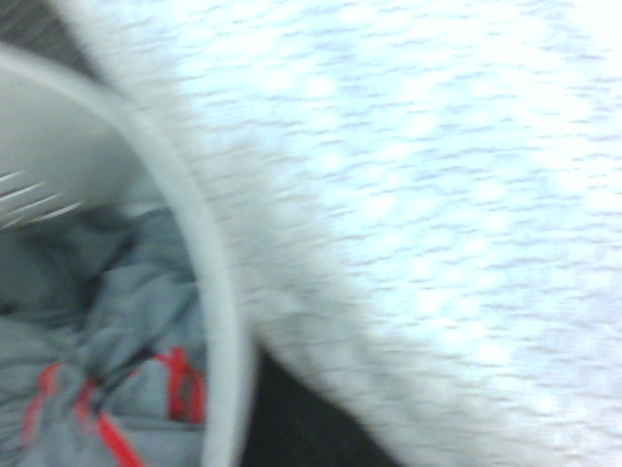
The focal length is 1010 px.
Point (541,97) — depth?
20.0 inches.
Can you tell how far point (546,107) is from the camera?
20.0 inches.
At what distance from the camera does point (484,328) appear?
19.9 inches.
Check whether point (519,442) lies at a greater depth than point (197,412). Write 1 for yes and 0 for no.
0
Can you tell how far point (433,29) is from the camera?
20.4 inches.
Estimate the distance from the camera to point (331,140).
20.6 inches.
